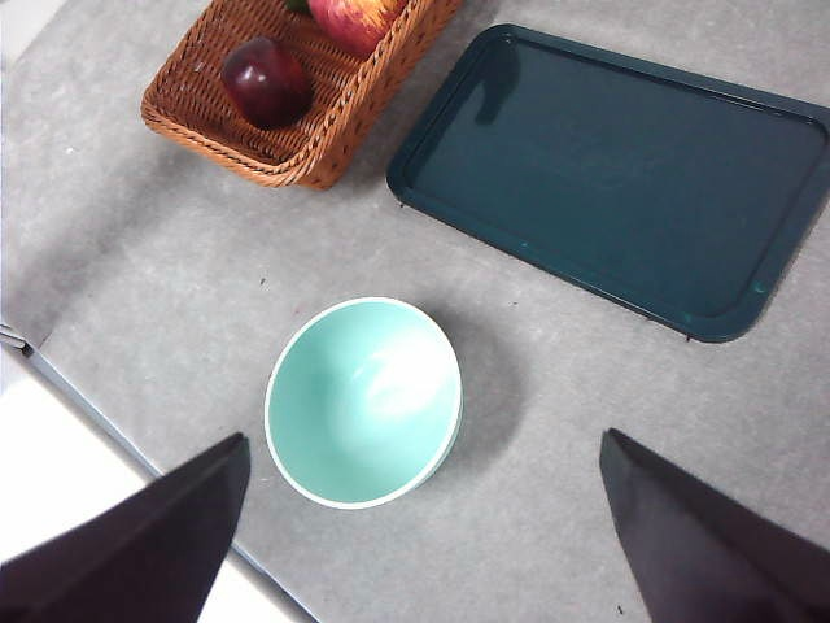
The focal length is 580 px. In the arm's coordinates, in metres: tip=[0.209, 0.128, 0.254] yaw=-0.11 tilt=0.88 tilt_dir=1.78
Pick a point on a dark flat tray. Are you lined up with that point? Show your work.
Dark flat tray: at (610, 175)
Where the gripper would land if lowered vertically: (572, 539)
Offset right in the picture ≈ 0.049 m
Offset up in the picture ≈ 0.222 m
Picture right, in the arm's axes = (cos(yaw), sin(yaw)) = (cos(-0.11), sin(-0.11)) = (0.994, -0.110)
Picture up, in the arm's axes = (-sin(yaw), cos(yaw)) = (0.110, 0.994)
Move = offset right * picture right + offset up * picture up = 0.049 * (0.994, -0.110) + 0.222 * (0.110, 0.994) = (0.073, 0.215) m
Target = tip + move = (0.209, 0.128) + (0.073, 0.215) = (0.282, 0.343) m
Length of the move = sqrt(0.073^2 + 0.215^2) = 0.227 m
Lined up (within 0.02 m)? 0.227 >= 0.02, so no
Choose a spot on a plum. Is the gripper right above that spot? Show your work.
Plum: at (266, 78)
Where the gripper would land if lowered vertically: (572, 539)
Offset right in the picture ≈ -0.186 m
Offset up in the picture ≈ 0.326 m
Picture right, in the arm's axes = (cos(yaw), sin(yaw)) = (cos(-0.11), sin(-0.11)) = (0.994, -0.110)
Picture up, in the arm's axes = (-sin(yaw), cos(yaw)) = (0.110, 0.994)
Move = offset right * picture right + offset up * picture up = -0.186 * (0.994, -0.110) + 0.326 * (0.110, 0.994) = (-0.149, 0.345) m
Target = tip + move = (0.209, 0.128) + (-0.149, 0.345) = (0.060, 0.473) m
Length of the move = sqrt((-0.149)^2 + 0.345^2) = 0.376 m
Lined up (within 0.02 m)? 0.376 >= 0.02, so no
